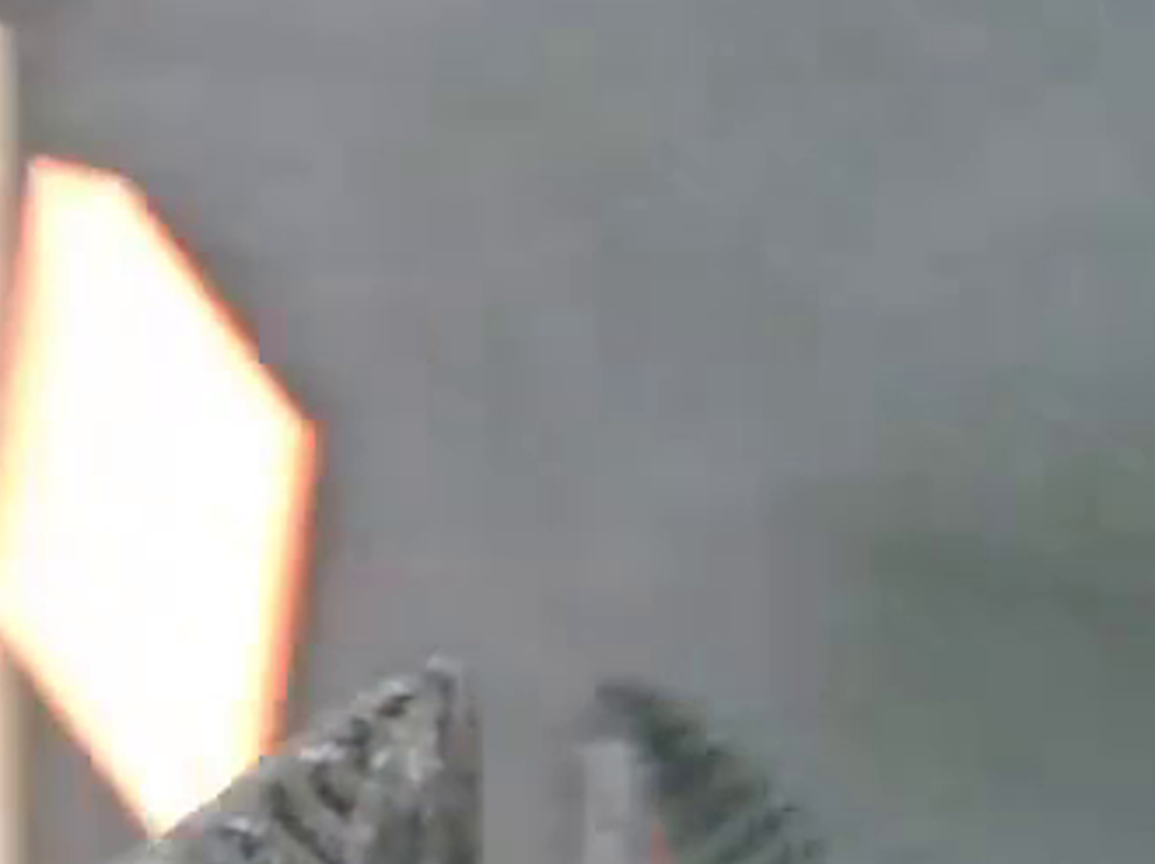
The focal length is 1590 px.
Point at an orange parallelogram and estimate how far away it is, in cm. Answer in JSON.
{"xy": [145, 536], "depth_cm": 17.9}
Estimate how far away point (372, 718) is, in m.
0.122
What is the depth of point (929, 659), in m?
0.176
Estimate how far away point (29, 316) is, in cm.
17.8
